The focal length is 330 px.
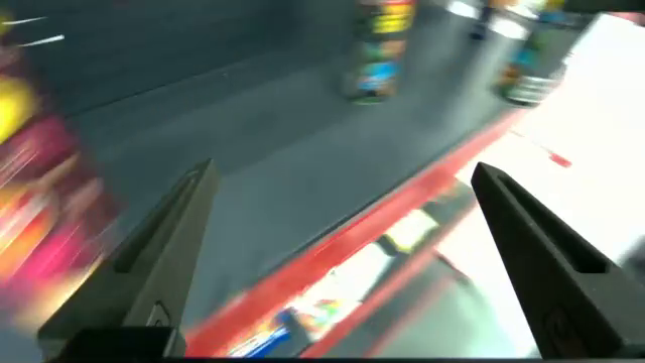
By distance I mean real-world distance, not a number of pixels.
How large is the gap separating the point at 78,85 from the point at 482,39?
715 mm

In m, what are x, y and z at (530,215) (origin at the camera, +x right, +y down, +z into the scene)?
(0.066, 0.008, 0.102)

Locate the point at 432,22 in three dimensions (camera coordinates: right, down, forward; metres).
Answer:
(0.256, -0.375, 0.738)

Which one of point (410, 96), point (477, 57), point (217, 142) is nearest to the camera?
point (217, 142)

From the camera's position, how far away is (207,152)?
0.430 m

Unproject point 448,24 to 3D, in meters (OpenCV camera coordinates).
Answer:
(0.292, -0.371, 0.737)

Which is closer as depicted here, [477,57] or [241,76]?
[241,76]

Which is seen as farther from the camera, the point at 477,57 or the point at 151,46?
the point at 477,57

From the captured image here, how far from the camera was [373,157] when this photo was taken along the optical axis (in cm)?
43.5

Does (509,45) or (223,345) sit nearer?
(223,345)

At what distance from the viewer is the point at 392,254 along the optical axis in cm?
80.9

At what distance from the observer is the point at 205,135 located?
0.452 m

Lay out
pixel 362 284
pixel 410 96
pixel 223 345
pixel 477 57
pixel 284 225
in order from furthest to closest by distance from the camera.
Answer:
pixel 362 284
pixel 477 57
pixel 410 96
pixel 284 225
pixel 223 345

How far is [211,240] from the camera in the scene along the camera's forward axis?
0.345 meters

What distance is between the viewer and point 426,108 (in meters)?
0.512

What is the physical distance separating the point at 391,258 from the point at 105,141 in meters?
0.628

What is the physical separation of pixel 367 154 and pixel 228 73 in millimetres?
243

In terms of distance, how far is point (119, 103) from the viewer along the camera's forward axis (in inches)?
16.45

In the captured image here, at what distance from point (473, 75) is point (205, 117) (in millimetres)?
464

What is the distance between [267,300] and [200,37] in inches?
13.57

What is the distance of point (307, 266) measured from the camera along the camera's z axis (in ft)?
1.110

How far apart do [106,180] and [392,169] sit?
345 mm

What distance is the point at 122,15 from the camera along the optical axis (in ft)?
1.192
